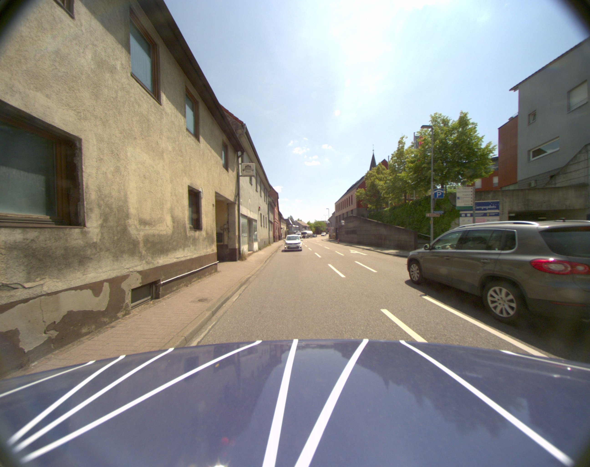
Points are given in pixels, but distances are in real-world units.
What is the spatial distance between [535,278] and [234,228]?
1031cm

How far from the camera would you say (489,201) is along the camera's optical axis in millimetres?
14062

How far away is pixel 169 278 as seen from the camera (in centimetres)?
478

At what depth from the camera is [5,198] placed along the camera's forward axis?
7.71 feet

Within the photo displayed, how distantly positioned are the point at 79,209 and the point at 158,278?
2.00 metres

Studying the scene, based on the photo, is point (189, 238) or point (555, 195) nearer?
point (189, 238)

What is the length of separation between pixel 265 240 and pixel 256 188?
6191 mm

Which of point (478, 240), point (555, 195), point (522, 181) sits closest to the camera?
point (478, 240)

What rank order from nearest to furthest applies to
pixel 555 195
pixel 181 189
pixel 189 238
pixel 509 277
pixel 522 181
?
1. pixel 509 277
2. pixel 181 189
3. pixel 189 238
4. pixel 555 195
5. pixel 522 181

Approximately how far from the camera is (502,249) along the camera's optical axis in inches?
136

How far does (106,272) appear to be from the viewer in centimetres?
315

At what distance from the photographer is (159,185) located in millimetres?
4488

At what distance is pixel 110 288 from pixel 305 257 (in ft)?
37.2

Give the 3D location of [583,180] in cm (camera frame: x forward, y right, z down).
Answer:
(1312, 1817, -352)

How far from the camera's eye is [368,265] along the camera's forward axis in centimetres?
1021

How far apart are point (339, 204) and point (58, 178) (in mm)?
50983

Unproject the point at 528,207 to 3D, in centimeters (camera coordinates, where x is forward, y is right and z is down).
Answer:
(1358, 1525, -184)

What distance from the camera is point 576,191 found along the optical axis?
12930 millimetres

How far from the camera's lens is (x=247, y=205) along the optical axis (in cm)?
1373

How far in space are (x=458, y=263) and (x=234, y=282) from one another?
19.9 ft

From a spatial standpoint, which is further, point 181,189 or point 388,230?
point 388,230

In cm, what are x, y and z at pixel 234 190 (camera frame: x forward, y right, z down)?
(1062, -316, -234)

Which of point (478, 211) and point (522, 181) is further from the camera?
point (522, 181)
